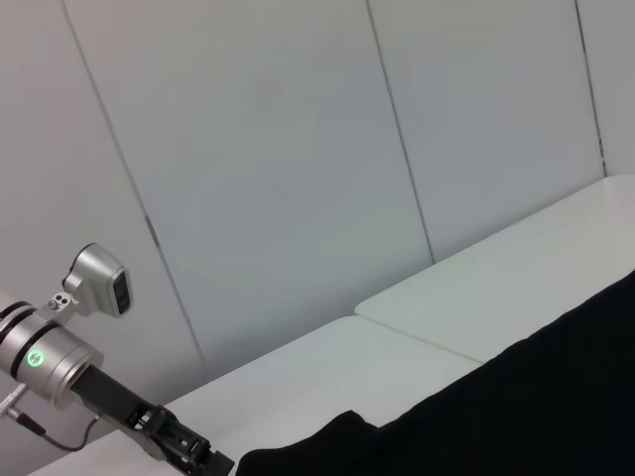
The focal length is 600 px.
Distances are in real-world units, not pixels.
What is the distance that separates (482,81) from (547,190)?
234mm

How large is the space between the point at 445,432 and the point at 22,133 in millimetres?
579

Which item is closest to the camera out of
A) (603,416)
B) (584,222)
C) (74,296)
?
(603,416)

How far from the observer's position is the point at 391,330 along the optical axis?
77.3 cm

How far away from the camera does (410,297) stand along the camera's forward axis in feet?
2.816

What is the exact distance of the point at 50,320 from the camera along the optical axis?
542 millimetres

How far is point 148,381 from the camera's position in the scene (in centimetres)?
81.8

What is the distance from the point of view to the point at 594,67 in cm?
103.0

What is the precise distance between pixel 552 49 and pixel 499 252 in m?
0.362

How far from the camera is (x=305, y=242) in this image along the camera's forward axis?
34.79 inches

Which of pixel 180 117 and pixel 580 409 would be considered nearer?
pixel 580 409

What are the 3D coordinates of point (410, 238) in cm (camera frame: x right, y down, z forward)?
(13.8, -0.2, 95.7)

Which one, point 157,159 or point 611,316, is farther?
point 157,159

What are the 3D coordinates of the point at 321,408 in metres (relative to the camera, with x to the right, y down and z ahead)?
(-0.002, 0.180, 0.642)

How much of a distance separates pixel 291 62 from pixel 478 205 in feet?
1.295

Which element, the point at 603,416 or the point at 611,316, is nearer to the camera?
the point at 603,416

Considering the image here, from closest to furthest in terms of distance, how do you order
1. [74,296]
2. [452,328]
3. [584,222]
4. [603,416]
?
1. [603,416]
2. [74,296]
3. [452,328]
4. [584,222]

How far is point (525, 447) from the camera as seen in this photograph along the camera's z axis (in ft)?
1.579

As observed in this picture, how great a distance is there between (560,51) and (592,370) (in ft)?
2.129

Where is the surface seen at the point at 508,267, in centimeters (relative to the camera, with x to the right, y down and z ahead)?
(26.2, 3.9, 85.6)

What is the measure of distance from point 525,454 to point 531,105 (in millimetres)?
689

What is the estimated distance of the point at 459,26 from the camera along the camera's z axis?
0.929 meters

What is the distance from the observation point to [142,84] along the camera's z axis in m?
0.759
